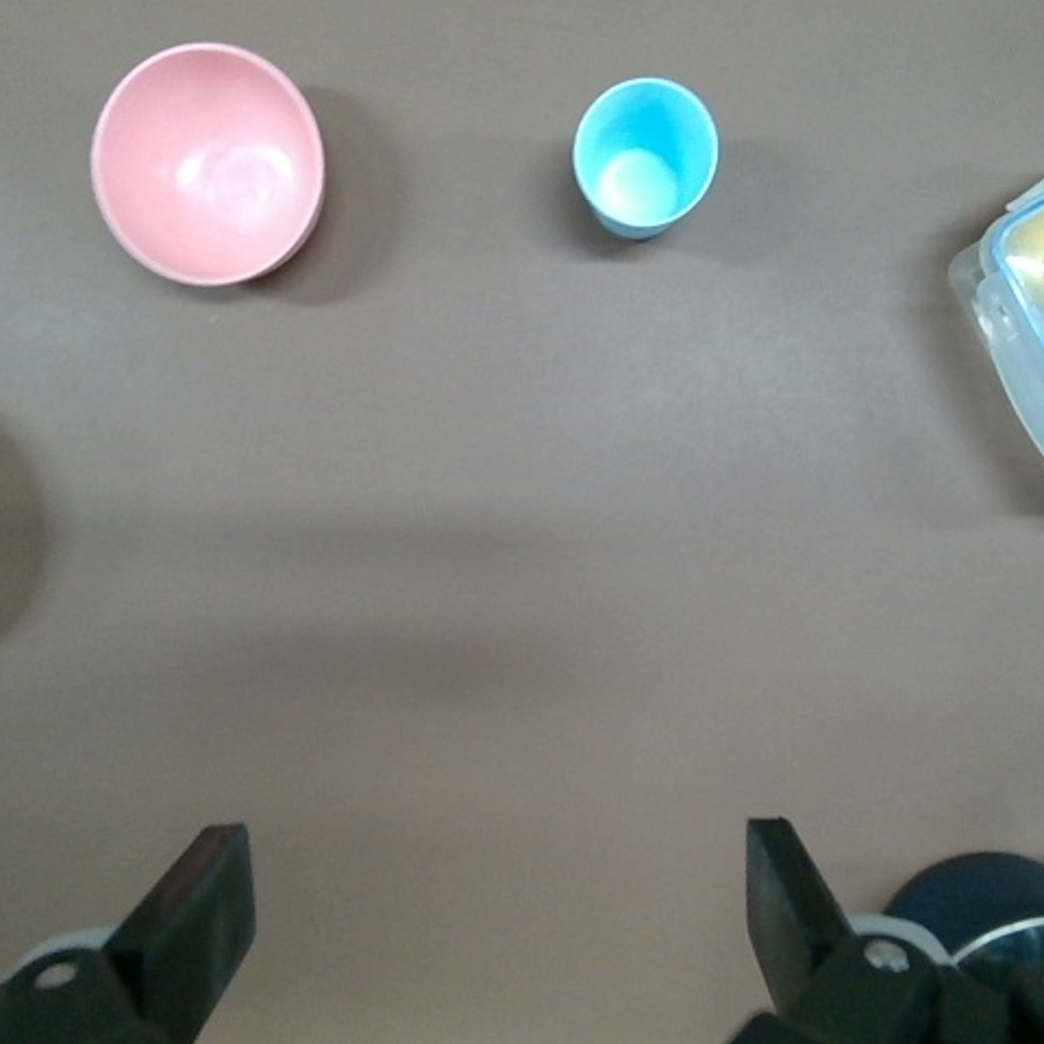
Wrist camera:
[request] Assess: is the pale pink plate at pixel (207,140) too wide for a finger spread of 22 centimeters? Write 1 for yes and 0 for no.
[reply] 0
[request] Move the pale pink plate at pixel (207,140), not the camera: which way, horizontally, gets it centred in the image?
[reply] right
